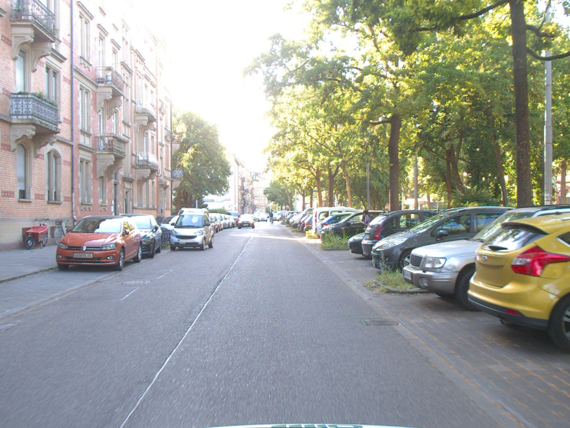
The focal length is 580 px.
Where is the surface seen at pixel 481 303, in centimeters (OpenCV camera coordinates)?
(242, 105, 707)

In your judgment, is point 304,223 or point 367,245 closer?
point 367,245

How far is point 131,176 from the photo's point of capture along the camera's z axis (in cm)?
4097

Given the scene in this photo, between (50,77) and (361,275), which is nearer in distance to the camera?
(361,275)

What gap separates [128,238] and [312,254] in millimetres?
7376

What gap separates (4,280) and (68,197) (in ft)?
51.9

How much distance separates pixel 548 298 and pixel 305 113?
31.0m

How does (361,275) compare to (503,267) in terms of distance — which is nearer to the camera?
(503,267)

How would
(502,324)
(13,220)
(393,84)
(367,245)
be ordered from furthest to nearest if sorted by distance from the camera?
(393,84), (13,220), (367,245), (502,324)

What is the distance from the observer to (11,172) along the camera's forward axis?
21.9 meters

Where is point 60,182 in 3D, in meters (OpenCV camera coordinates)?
(-10.59, -1.44, 27.08)

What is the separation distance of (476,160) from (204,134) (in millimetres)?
41608

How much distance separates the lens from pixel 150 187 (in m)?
47.3

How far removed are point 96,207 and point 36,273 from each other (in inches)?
727

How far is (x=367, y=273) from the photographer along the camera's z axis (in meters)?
14.4

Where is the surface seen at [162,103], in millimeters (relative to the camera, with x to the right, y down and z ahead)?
(-11196, -9662, 52611)

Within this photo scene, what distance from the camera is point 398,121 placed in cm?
2471

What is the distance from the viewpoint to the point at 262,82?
23.6m

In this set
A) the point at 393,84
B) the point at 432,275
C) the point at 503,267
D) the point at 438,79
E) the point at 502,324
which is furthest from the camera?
the point at 393,84

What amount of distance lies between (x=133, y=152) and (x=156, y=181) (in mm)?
9062

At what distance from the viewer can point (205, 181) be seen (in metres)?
74.9

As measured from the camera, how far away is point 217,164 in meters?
72.1

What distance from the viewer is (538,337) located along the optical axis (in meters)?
6.89
